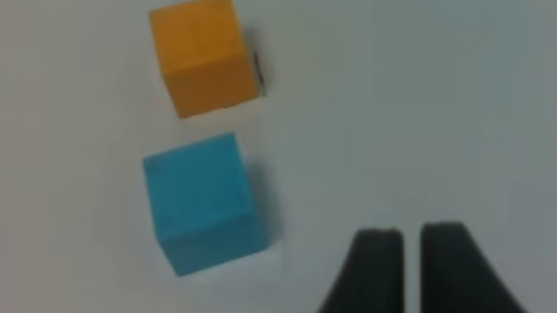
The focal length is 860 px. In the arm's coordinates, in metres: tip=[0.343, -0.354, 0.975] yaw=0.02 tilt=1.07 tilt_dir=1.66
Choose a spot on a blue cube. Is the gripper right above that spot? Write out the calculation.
Blue cube: pixel (202, 199)
Going straight down, the gripper lands: below the picture
Offset right in the picture ≈ -0.097 m
Offset up in the picture ≈ 0.124 m
Picture right, in the arm's axes = (cos(yaw), sin(yaw)) = (cos(0.02), sin(0.02)) = (1.000, 0.020)
Picture up, in the arm's axes = (-sin(yaw), cos(yaw)) = (-0.020, 1.000)
Move = offset right · picture right + offset up · picture up = -0.097 · (1.000, 0.020) + 0.124 · (-0.020, 1.000) = (-0.099, 0.122) m
Target = tip + move = (0.343, -0.354) + (-0.099, 0.122) = (0.244, -0.232) m
Distance to move = √((-0.099)² + 0.122²) = 0.157 m
Lined up (within 0.02 m)? 0.157 ≥ 0.02, so no
